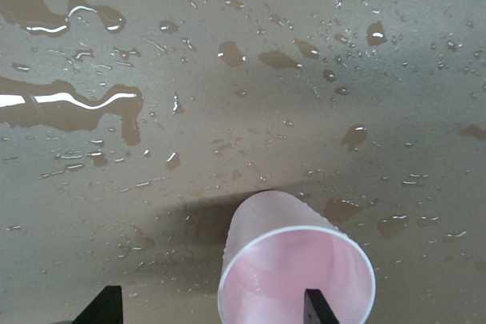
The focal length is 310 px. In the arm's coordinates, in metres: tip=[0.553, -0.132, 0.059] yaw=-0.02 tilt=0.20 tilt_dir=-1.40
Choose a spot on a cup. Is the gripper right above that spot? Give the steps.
Cup: at (284, 250)
Where the gripper would land: (215, 245)
Gap right in the picture ≈ 0.049 m
Gap up in the picture ≈ 0.000 m
Picture right, in the arm's axes = (cos(yaw), sin(yaw)) = (cos(-0.02), sin(-0.02)) = (1.000, -0.020)
Picture up, in the arm's axes = (-sin(yaw), cos(yaw)) = (0.020, 1.000)
Move = gap right × picture right + gap up × picture up = 0.049 × (1.000, -0.020) + 0.000 × (0.020, 1.000) = (0.049, -0.001) m
New position = tip + move = (0.553, -0.132) + (0.049, -0.001) = (0.602, -0.133) m
Length of the move = √(0.049² + (-0.001)²) = 0.049 m
Lined up (within 0.02 m)? 0.049 ≥ 0.02, so no
